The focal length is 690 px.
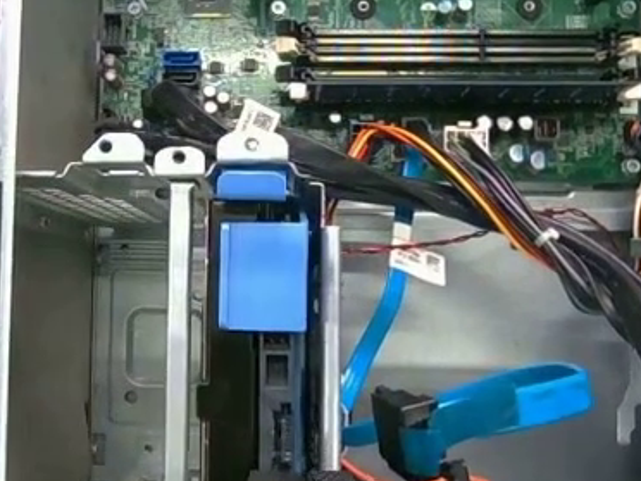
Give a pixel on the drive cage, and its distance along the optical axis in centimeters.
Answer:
(176, 333), 16.6 centimeters

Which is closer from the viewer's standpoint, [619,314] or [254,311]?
[254,311]

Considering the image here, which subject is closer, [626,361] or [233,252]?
[233,252]

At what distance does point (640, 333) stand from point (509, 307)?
0.105 m

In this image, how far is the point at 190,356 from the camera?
6.69 inches

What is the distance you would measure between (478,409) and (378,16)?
193mm

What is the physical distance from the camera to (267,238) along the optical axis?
16.5 cm

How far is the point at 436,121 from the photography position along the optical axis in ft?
1.004

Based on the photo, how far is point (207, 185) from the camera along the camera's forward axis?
0.171 meters

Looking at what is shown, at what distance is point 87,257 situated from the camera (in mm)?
301

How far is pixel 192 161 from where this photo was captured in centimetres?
16.5

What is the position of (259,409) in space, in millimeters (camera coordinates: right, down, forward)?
(-15, 41, 167)

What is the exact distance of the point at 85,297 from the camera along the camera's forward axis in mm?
298

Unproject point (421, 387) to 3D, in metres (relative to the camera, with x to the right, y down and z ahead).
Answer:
(0.046, 0.068, 0.323)

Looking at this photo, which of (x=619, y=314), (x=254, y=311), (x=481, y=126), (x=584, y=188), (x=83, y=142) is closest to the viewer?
(x=254, y=311)

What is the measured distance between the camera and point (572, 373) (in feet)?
0.619

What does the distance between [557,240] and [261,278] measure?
5.41 inches

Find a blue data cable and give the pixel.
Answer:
(481,402)

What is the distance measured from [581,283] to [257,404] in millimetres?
138
